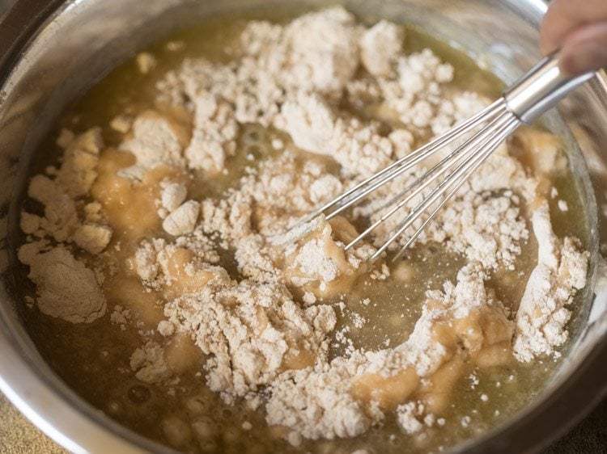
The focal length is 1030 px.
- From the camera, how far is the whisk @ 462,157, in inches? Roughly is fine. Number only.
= 15
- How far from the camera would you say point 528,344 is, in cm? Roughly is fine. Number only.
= 39
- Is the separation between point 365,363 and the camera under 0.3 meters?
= no
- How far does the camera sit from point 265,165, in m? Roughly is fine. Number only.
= 0.42
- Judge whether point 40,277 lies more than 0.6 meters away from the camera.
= no
